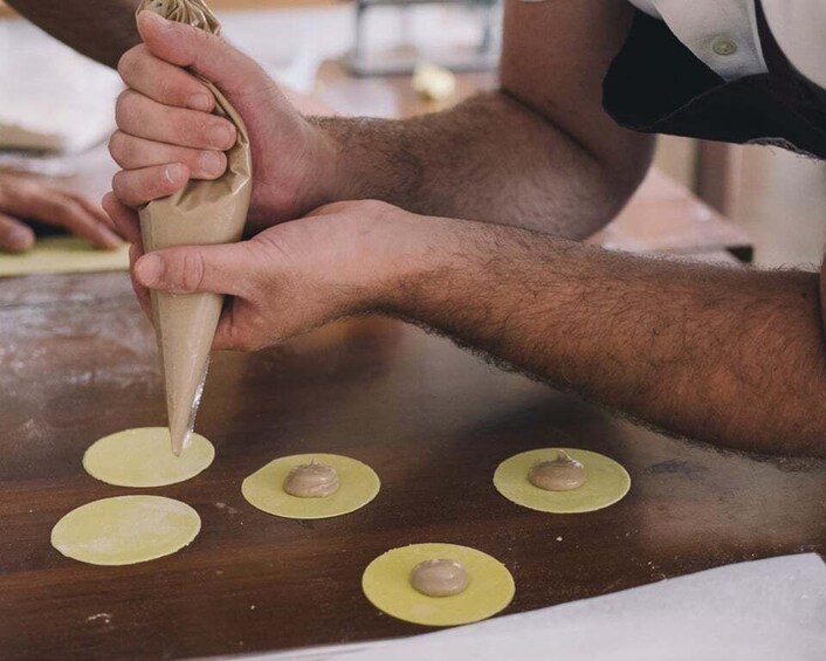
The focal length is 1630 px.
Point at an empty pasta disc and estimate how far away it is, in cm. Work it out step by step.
Location: (125, 530)
Edge pixels: (52, 538), (200, 522)
Size in pixels = sqrt((200 - 52)^2 + (538 - 522)^2) = 149 px
Real size: about 7.6 cm
Distance = focal length * real size / size in pixels = 1630 * 7.6 / 149 = 83.1 cm
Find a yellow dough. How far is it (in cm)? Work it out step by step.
Location: (438, 608)
Edge pixels: (362, 583), (515, 590)
Size in pixels = sqrt((515 - 362)^2 + (590 - 583)^2) = 153 px
Real size: about 7.3 cm
Distance = focal length * real size / size in pixels = 1630 * 7.3 / 153 = 77.8 cm
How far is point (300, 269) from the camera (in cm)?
85.1
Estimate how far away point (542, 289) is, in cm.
90.9
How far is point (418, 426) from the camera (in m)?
0.931
